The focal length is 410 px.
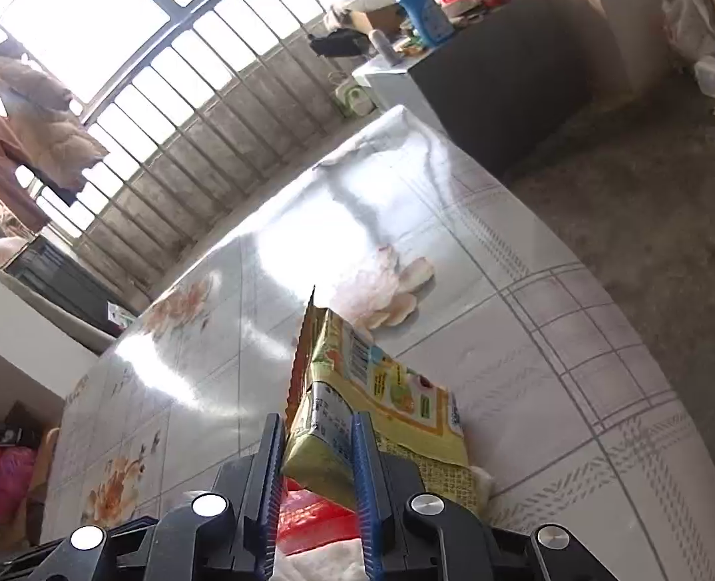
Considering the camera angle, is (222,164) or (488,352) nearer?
(488,352)

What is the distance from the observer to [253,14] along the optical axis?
1.793 metres

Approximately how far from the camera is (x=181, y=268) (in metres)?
2.298

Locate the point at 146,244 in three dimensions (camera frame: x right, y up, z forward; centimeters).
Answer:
(-136.1, 32.1, 237.0)

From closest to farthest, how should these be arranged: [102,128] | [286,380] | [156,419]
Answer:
[286,380]
[156,419]
[102,128]

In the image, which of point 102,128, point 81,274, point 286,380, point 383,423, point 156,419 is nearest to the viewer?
point 383,423

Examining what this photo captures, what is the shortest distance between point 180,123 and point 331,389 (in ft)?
7.787

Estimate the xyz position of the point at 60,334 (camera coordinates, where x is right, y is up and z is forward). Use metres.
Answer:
(-1.160, -0.146, 1.276)

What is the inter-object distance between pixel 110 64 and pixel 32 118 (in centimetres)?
81.7

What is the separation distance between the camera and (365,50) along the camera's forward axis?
156.9cm

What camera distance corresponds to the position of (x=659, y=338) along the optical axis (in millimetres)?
562

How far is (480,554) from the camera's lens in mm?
58

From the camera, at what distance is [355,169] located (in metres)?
0.435

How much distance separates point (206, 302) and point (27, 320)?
125.9cm

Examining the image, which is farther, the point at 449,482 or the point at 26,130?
the point at 26,130

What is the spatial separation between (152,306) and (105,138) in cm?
200.1

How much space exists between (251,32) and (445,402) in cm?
232.2

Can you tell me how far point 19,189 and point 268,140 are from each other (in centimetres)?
142.1

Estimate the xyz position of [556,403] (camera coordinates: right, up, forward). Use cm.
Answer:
(9.3, -5.0, 16.7)

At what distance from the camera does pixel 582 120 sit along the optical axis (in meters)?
1.031

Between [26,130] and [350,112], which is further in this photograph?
[350,112]

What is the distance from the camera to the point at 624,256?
70.4cm

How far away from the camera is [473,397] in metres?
0.195
